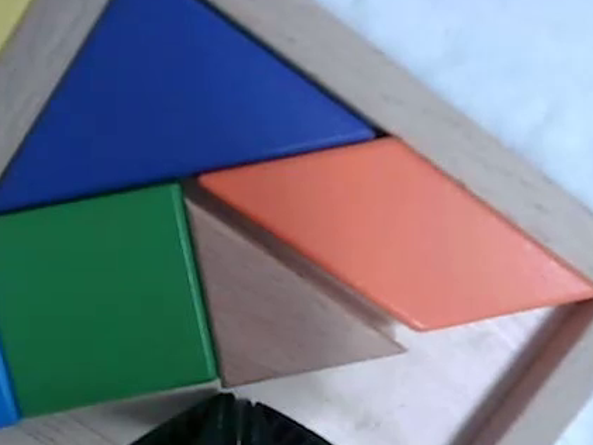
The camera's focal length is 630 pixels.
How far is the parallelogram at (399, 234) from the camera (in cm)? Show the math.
True size ≈ 2.6 cm
Edge pixels: (359, 294), (442, 173)
Size in the image = √((442 − 359)² + (294 − 173)²) = 147 px
Depth = focal length × true size ÷ size in the image = 630 × 2.6 ÷ 147 = 11.1 cm
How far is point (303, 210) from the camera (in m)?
0.111
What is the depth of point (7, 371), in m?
0.112
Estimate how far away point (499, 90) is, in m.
0.120
